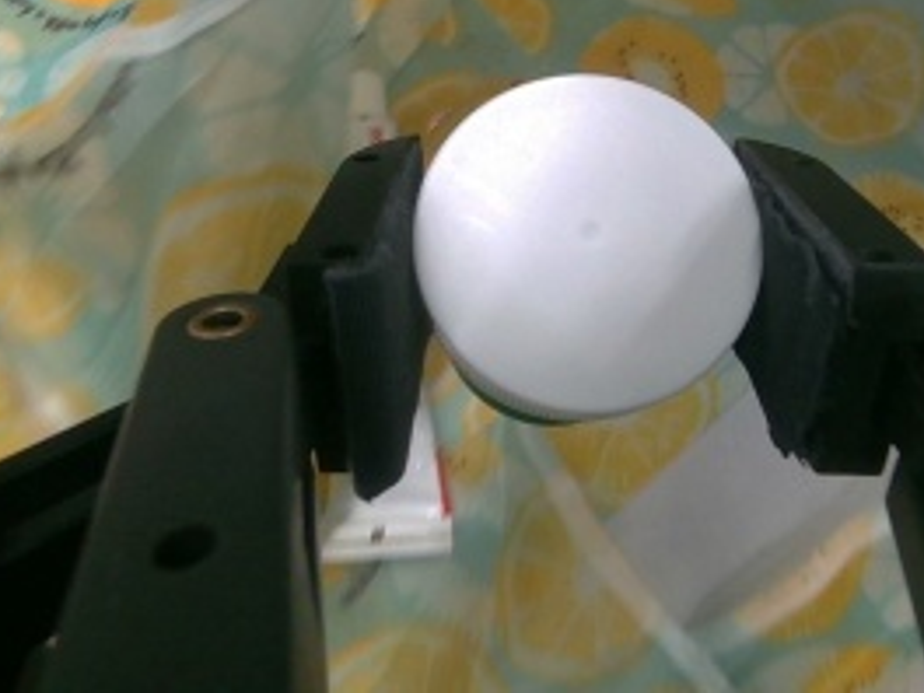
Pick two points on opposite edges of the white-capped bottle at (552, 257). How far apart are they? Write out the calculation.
Physical size: about 3.7 cm
Endpoints: (427, 308), (745, 180)
Size in pixels = sqrt((745 - 427)^2 + (308 - 180)^2) = 343 px
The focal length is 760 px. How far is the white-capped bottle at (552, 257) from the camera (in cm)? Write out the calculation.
Depth = focal length * physical size / size in pixels = 760 * 3.7 / 343 = 8.2 cm
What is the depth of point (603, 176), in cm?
8.0
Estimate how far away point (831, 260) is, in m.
0.068
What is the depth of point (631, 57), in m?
0.255
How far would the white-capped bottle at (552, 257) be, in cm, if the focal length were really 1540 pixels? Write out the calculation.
Depth = focal length * physical size / size in pixels = 1540 * 3.7 / 343 = 16.6 cm
